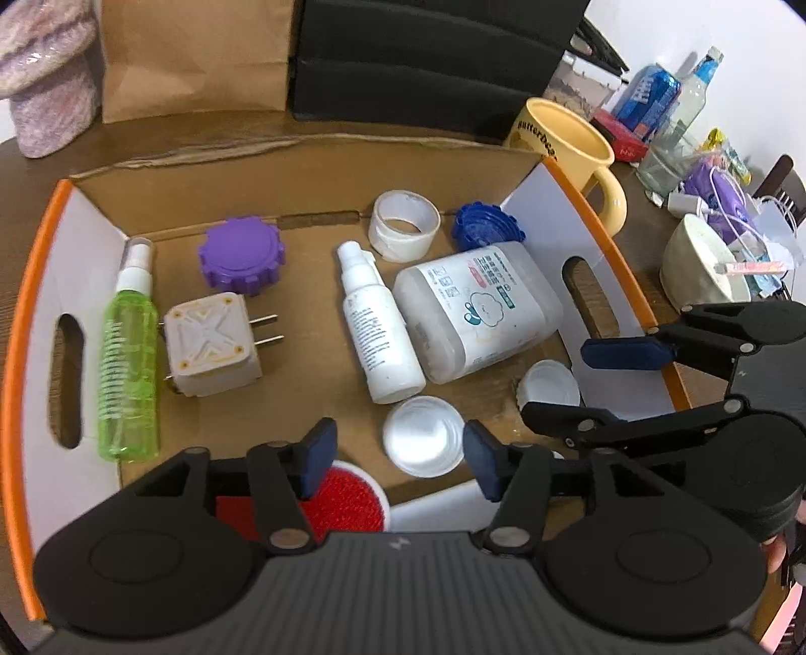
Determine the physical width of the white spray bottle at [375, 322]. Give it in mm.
29
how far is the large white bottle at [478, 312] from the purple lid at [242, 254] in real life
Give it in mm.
138
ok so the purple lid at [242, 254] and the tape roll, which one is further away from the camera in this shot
tape roll
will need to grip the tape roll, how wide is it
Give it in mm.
44
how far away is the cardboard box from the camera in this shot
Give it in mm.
210
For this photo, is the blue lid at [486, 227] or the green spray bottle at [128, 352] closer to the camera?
green spray bottle
